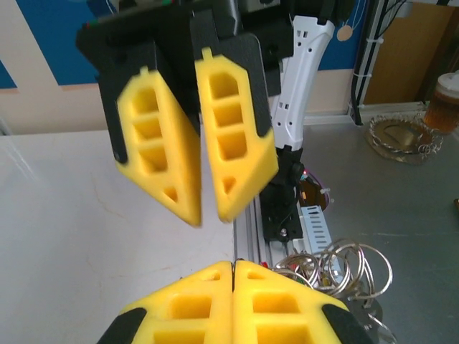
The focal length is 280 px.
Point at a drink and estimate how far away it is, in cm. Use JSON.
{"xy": [442, 115], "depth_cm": 67.1}
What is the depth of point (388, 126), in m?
0.72
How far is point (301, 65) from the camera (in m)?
0.41
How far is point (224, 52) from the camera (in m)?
0.11
